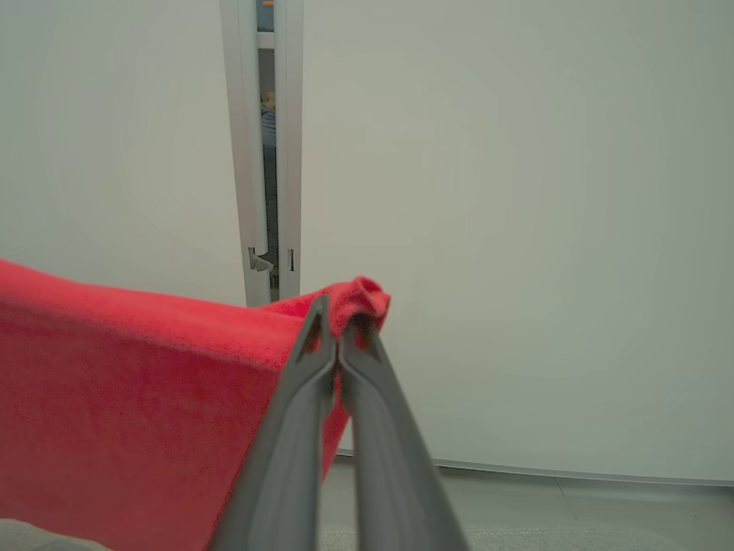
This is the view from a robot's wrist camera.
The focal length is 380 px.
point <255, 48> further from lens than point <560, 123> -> no
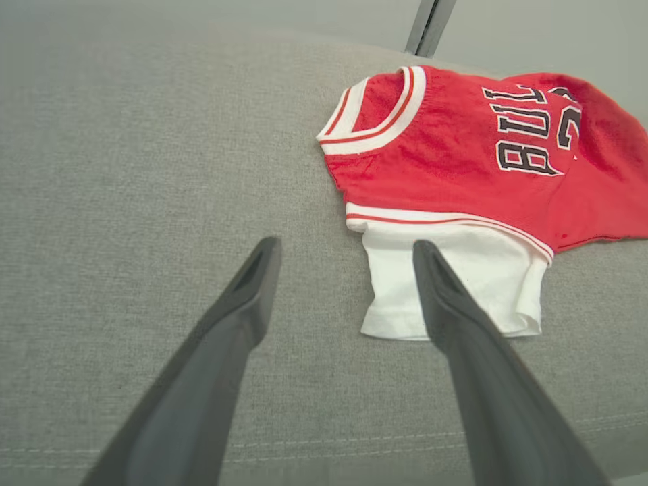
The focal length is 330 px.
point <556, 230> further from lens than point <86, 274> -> yes
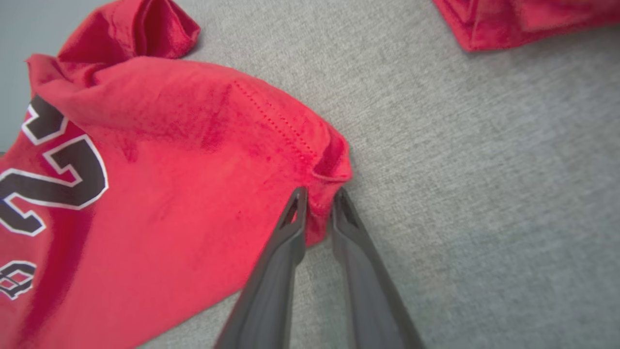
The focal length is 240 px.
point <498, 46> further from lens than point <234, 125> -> no
